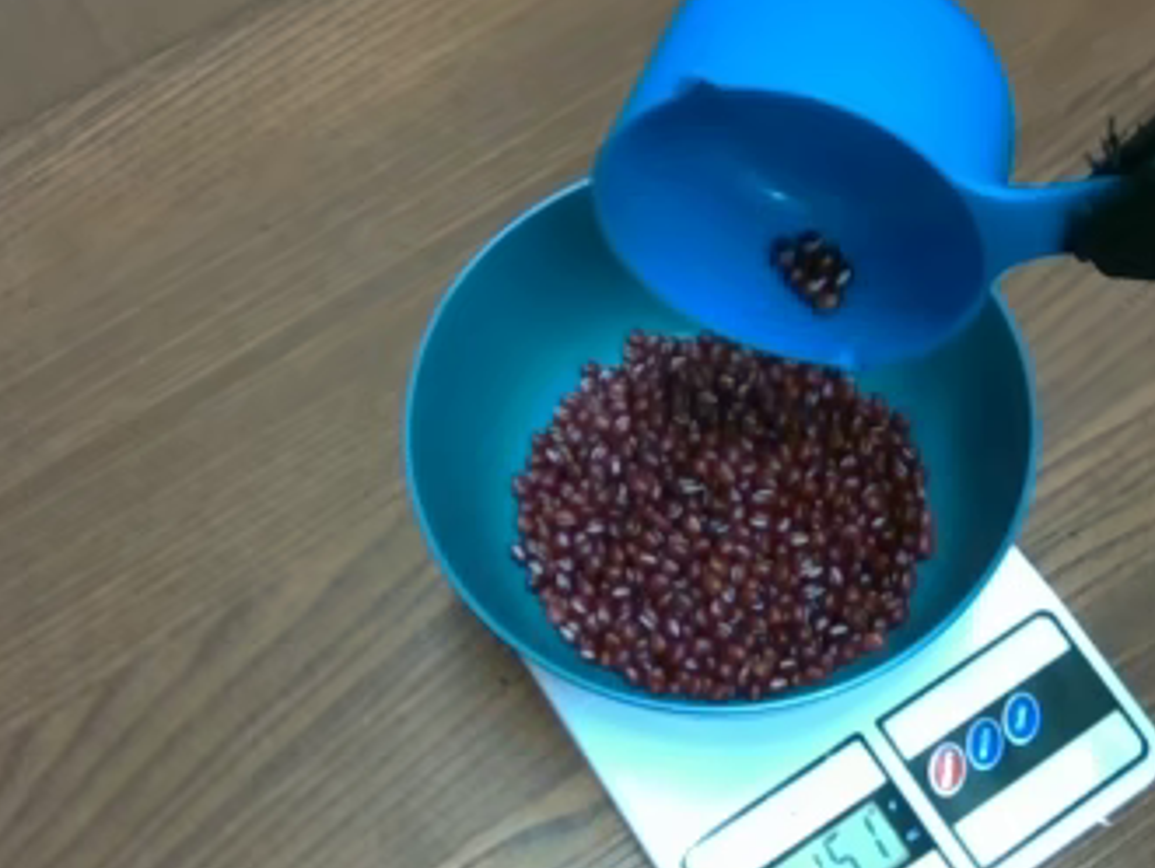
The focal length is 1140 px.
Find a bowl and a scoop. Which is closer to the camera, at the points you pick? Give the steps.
Bowl: pixel (460, 498), depth ≈ 32.1 cm
Scoop: pixel (810, 166), depth ≈ 23.7 cm
Depths: 23.7 < 32.1
Closer: scoop
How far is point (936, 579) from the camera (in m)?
0.330
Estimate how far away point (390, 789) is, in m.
0.370
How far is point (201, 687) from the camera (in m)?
0.385
